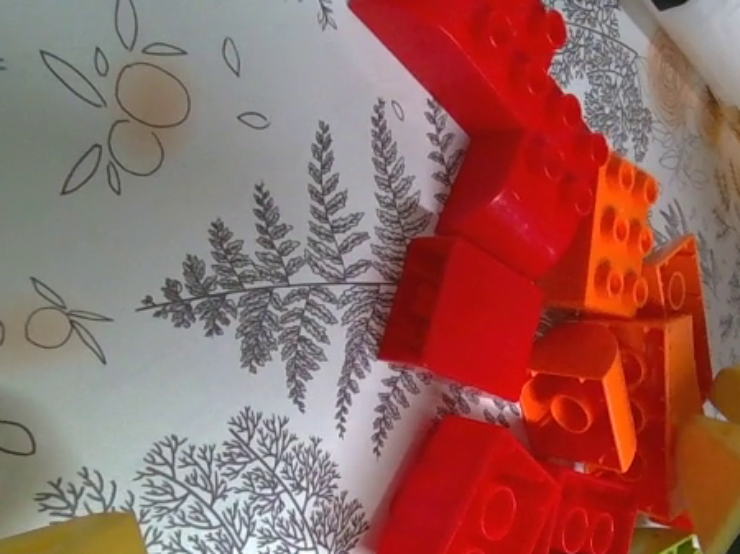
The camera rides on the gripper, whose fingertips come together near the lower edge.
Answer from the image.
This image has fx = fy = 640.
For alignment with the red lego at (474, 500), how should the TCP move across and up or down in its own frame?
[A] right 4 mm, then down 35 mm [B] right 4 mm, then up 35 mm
A
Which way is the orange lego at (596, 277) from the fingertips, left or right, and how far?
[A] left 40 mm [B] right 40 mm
B
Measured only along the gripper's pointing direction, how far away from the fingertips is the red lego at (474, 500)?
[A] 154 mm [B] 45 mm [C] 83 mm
B
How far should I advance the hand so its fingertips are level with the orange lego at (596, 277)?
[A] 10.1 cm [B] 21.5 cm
A
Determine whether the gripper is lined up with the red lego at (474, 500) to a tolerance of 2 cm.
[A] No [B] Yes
A
